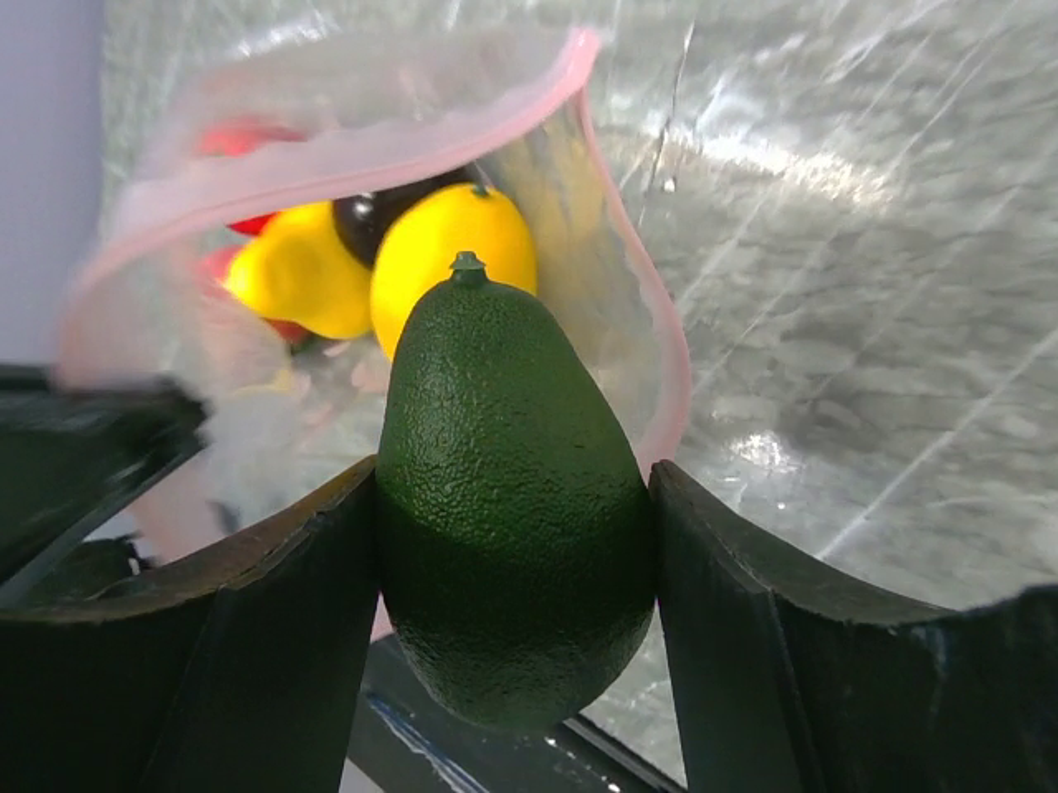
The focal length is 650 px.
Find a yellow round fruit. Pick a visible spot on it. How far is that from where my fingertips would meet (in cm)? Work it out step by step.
Where the fingertips would meet: at (518, 473), depth ≈ 14.9 cm
Yellow round fruit: at (457, 218), depth ≈ 24.2 cm
Forward = object depth - fingertip depth = 24.2 - 14.9 = 9.3 cm
Right of the fingertips ≈ -2.6 cm
Down from the fingertips ≈ -8.3 cm
Straight-line distance = √(forward² + right² + down²) = √(9.3² + (-2.6)² + (-8.3)²) = 12.7 cm
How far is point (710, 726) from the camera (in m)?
0.09
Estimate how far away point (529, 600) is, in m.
0.11
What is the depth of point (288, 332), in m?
0.36
